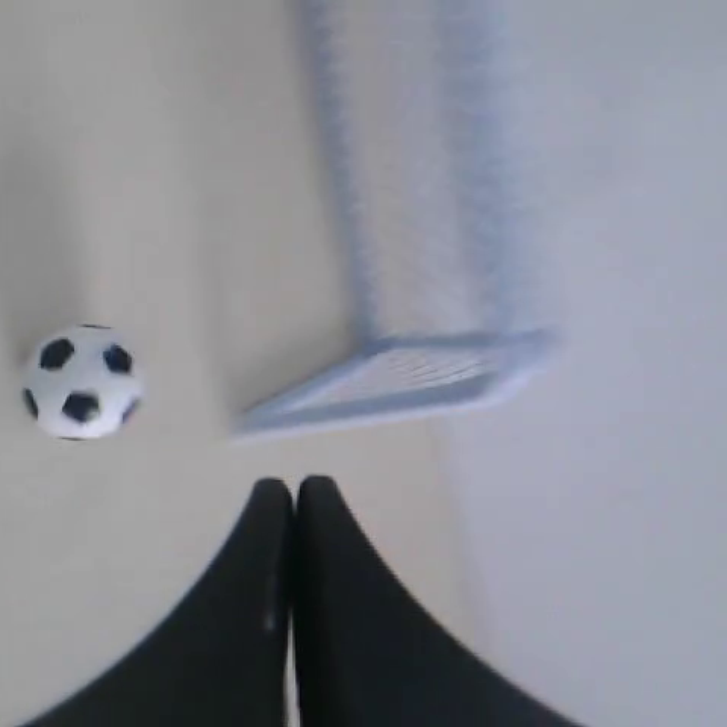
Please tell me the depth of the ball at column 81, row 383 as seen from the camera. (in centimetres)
24.3 centimetres

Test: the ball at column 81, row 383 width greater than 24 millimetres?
yes

